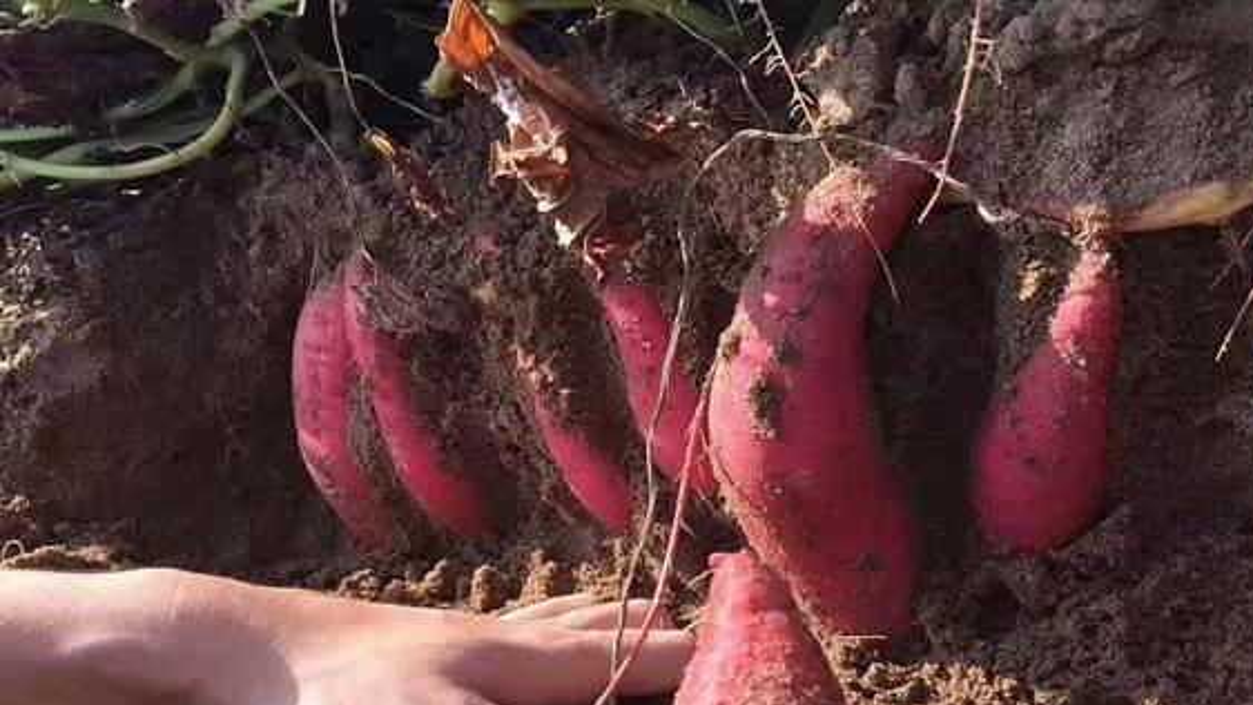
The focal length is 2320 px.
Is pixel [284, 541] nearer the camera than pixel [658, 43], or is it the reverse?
Pixel [658, 43].

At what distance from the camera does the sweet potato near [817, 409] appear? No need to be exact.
89cm.

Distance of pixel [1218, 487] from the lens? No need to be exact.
89cm.

